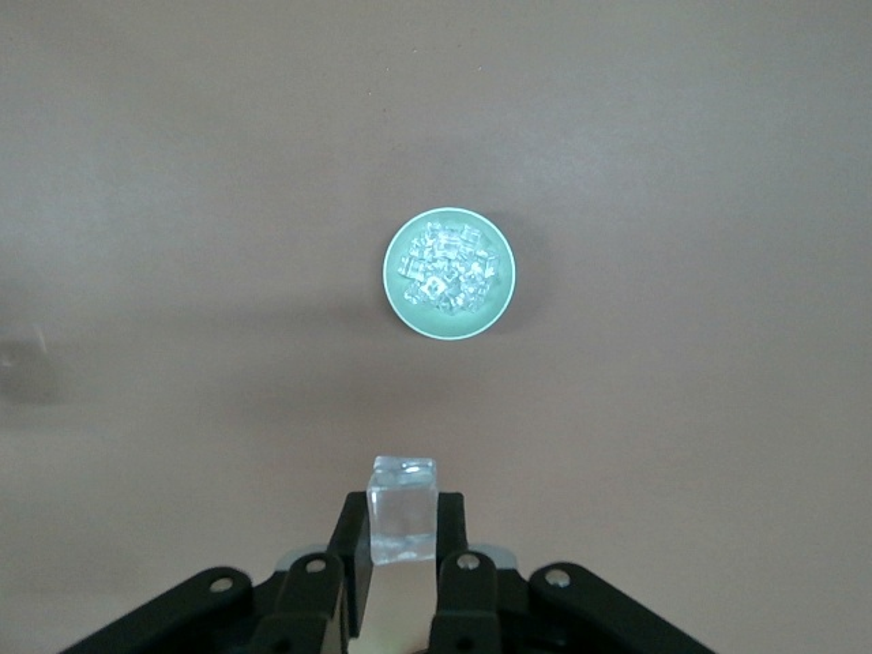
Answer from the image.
### What depth would a depth sensor at the camera report for the ice @ 401,491?
15.1 cm

### Give me the width of the ice @ 401,491, please.
1.9 cm

### Find the true width of the bowl.
14.0 cm

### Measure the ice @ 401,491 for me, longest side.
3.1 cm

